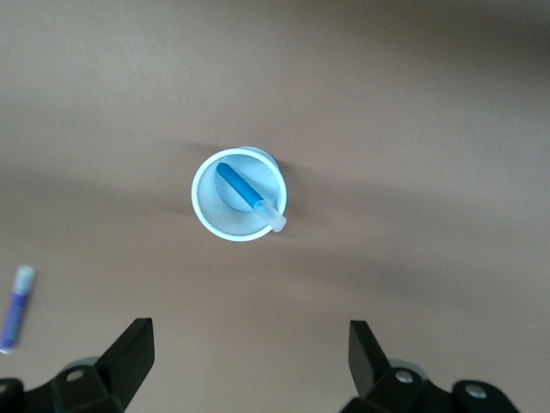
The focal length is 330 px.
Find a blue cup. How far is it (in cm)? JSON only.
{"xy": [215, 219], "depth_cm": 34.1}
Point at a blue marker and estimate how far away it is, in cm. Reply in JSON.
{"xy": [241, 191], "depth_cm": 38.0}
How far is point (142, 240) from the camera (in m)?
0.427
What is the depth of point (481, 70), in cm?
37.8
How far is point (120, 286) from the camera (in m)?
0.442
